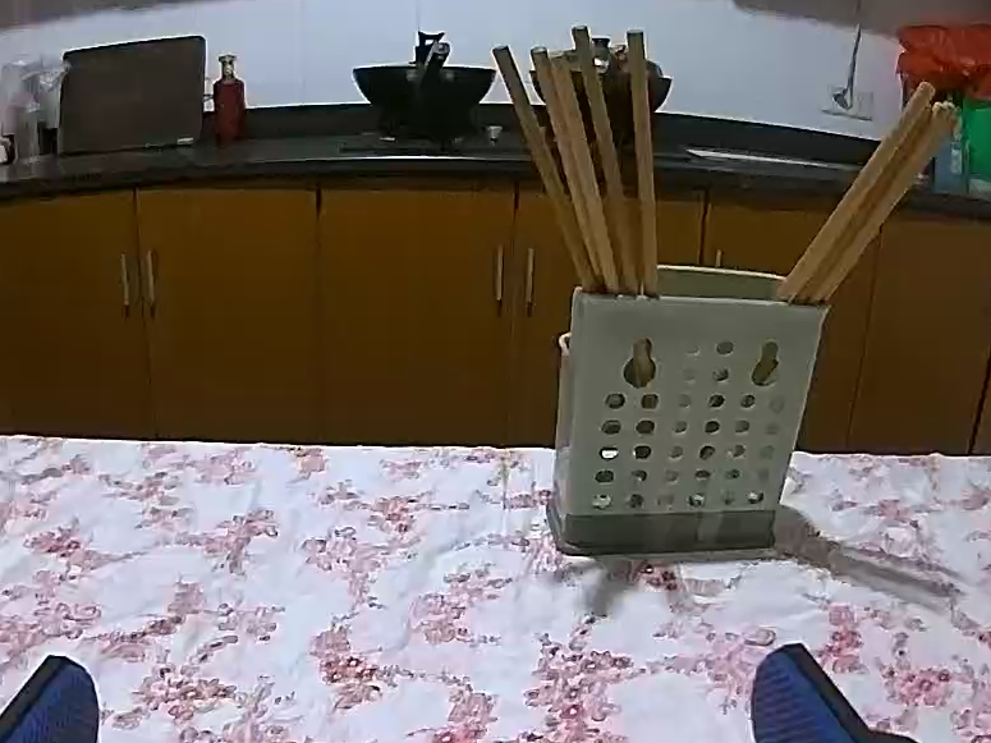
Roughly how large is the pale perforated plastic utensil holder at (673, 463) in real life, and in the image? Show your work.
Physical size ~ 16.1 cm
Edges: (676, 553), (698, 267)
Size in the image = sqrt((698 - 676)**2 + (553 - 267)**2) = 287 px
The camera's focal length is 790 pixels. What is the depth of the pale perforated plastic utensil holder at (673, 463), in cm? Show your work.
Distance from the camera = focal length * physical size / size in the image = 790 * 16.1 / 287 = 44.3 cm
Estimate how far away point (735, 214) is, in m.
1.476
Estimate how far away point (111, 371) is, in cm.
164.3
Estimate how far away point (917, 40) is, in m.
1.720
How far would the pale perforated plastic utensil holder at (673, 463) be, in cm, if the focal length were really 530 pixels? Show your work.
Distance from the camera = focal length * physical size / size in the image = 530 * 16.1 / 287 = 29.7 cm
